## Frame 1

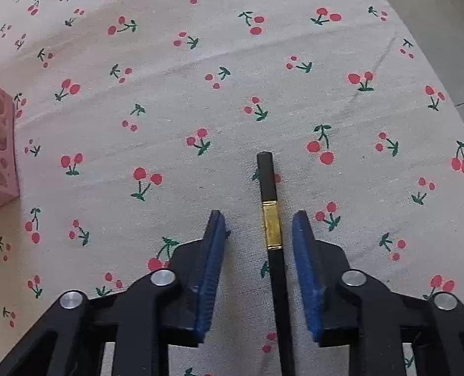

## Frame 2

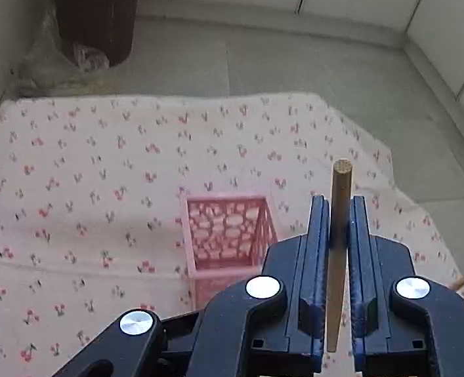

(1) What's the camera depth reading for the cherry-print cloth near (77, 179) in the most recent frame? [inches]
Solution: around 17.2 in
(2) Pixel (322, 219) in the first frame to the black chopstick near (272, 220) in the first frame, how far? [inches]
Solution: around 0.9 in
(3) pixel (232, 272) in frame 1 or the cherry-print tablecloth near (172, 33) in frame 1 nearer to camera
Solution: pixel (232, 272) in frame 1
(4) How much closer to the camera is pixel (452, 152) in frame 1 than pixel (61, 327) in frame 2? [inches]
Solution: 8.4 in
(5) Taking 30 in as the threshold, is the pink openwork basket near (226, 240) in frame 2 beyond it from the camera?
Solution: no
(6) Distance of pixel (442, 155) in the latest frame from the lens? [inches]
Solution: around 37.8 in
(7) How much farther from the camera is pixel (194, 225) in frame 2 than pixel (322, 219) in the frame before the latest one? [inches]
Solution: 8.9 in
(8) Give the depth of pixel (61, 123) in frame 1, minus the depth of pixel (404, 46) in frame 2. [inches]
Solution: -45.0 in
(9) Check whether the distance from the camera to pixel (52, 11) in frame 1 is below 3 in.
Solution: no
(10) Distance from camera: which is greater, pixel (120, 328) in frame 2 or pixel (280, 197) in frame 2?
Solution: pixel (280, 197) in frame 2
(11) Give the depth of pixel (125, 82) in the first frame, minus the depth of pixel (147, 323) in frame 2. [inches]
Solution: 2.7 in
